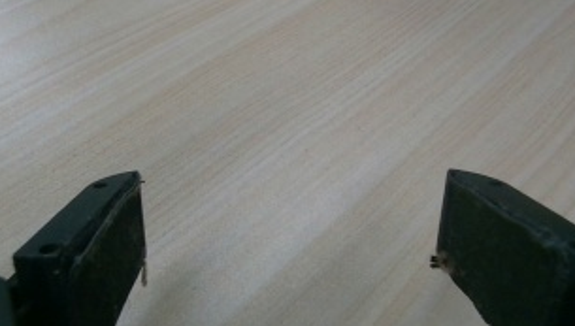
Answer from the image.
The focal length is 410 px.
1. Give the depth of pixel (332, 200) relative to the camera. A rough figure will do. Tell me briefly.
The camera depth at pixel (332, 200) is 14 centimeters.
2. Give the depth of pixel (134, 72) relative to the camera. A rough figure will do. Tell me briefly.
The camera depth at pixel (134, 72) is 16 centimeters.
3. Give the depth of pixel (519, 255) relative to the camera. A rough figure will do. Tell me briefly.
The camera depth at pixel (519, 255) is 7 centimeters.
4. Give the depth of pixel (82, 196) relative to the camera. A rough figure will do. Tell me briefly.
The camera depth at pixel (82, 196) is 8 centimeters.
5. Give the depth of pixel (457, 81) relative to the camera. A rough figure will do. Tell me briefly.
The camera depth at pixel (457, 81) is 17 centimeters.
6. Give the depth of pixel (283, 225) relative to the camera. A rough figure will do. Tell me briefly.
The camera depth at pixel (283, 225) is 13 centimeters.
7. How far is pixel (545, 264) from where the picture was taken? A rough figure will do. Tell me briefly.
The distance between the lens and pixel (545, 264) is 7 centimeters.
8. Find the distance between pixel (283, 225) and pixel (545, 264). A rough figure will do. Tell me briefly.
The straight-line distance between pixel (283, 225) and pixel (545, 264) is 7 centimeters.
